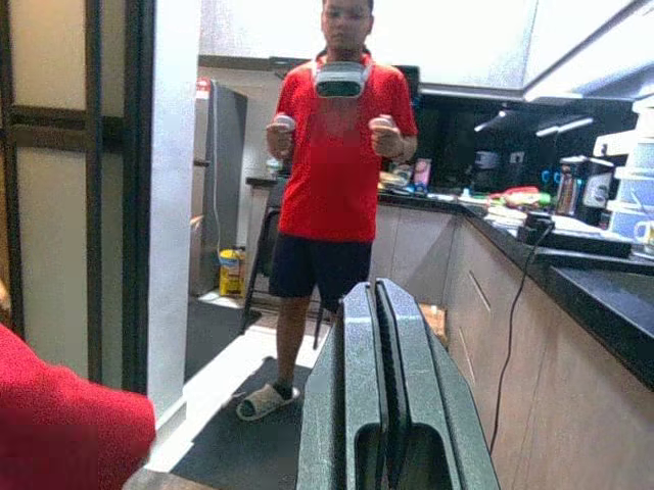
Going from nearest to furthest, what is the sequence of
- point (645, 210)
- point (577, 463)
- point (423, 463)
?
1. point (423, 463)
2. point (577, 463)
3. point (645, 210)

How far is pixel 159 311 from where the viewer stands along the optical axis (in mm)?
1202

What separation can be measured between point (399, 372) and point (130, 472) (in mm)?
204

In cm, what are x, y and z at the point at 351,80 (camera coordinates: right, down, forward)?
(7.1, -46.4, 120.4)

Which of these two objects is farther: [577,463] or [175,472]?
[175,472]

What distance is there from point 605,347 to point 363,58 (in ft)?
3.435

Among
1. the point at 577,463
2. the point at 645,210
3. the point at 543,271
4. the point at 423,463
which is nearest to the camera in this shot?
the point at 423,463

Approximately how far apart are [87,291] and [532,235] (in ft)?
3.271

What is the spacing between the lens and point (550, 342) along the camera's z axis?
0.741m

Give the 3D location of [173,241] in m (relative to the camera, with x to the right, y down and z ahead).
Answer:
(-0.454, 0.008, 1.219)

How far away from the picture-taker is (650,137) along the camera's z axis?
1.113 m

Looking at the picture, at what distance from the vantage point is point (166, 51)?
1.054 metres

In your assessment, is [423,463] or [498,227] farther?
[498,227]

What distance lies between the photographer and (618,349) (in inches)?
20.15

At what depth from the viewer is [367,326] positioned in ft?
0.287

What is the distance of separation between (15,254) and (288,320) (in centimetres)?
82.9

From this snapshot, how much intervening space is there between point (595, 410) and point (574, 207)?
105.8 cm

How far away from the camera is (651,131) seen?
1.115 metres

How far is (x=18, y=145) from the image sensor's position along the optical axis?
991 millimetres

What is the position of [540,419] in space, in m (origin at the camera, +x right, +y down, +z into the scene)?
(0.379, 0.321, 0.727)

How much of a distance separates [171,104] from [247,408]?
3.480 ft

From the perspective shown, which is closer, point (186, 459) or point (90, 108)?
point (90, 108)

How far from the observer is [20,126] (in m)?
0.980
